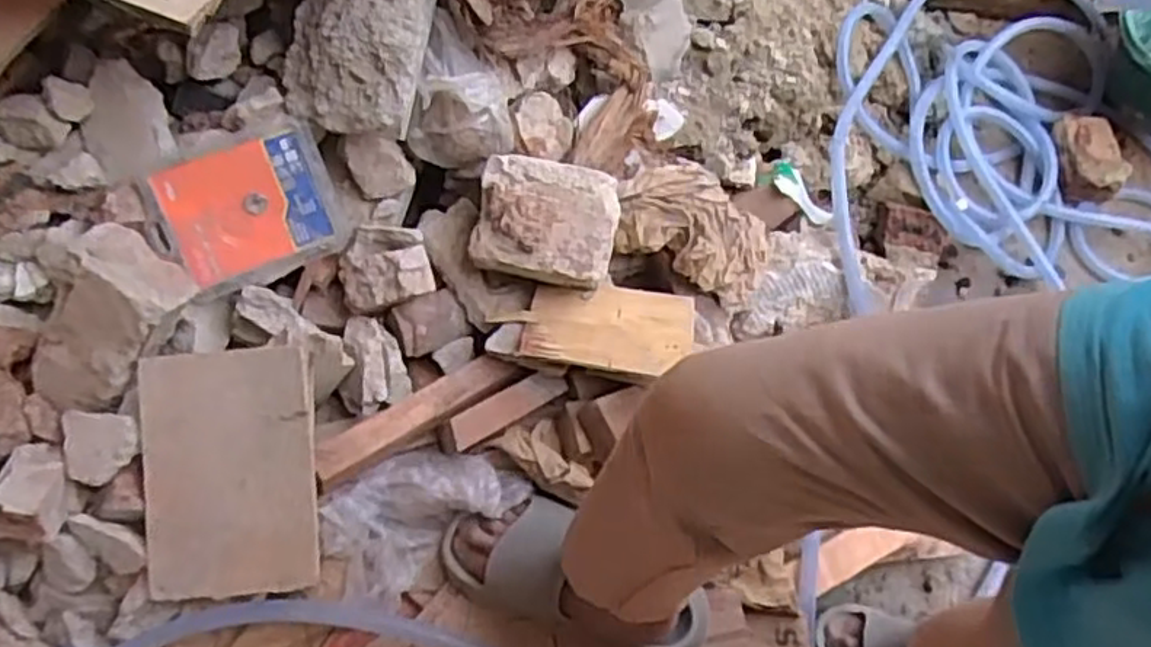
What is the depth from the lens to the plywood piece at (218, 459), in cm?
81.6
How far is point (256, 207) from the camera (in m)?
0.876
